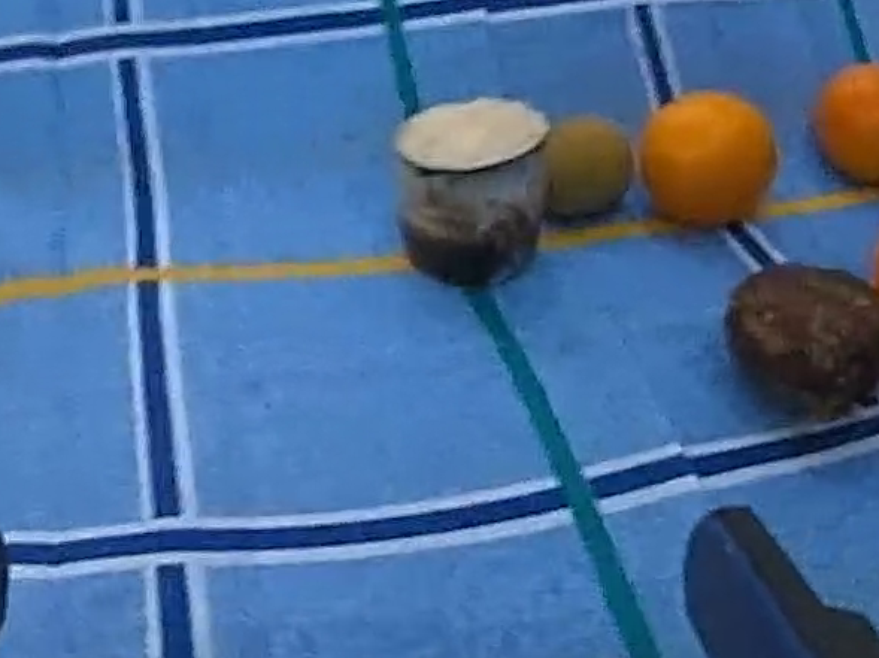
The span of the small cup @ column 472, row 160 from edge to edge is 3.4 cm.
